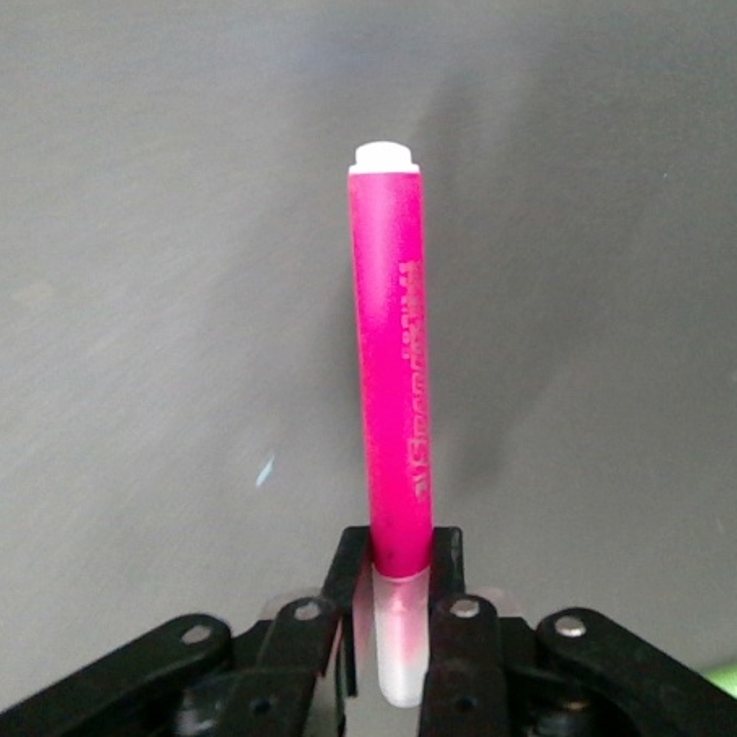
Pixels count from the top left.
<question>Can you estimate how wide the pink marker seen at column 385, row 192 actually is?</question>
<answer>1.5 cm</answer>
